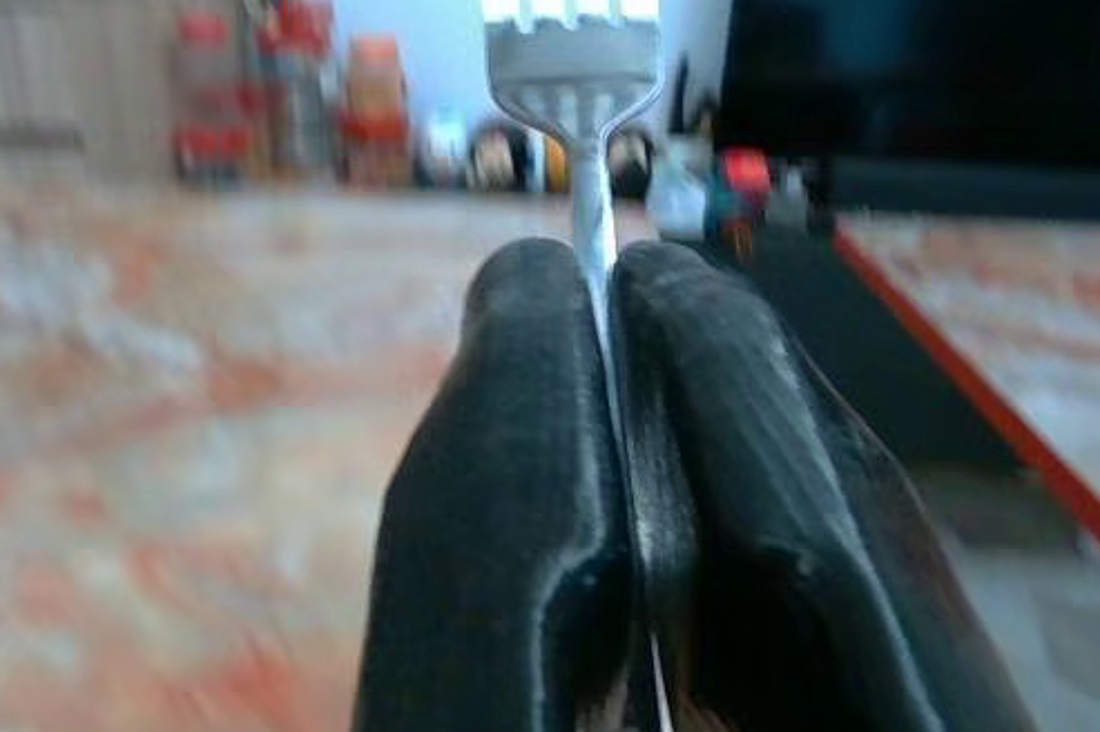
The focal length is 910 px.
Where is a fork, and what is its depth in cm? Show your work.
Pixel: (574, 68)
Endpoints: (491, 92), (658, 85)
Apparent span = sqrt((658 - 491)^2 + (92 - 85)^2) = 167 px
Physical span ≈ 2.1 cm
Depth = focal length * physical span / apparent span = 910 * 2.1 / 167 = 11.4 cm
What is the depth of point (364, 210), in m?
0.882
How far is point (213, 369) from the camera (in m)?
0.521
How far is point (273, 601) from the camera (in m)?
0.322
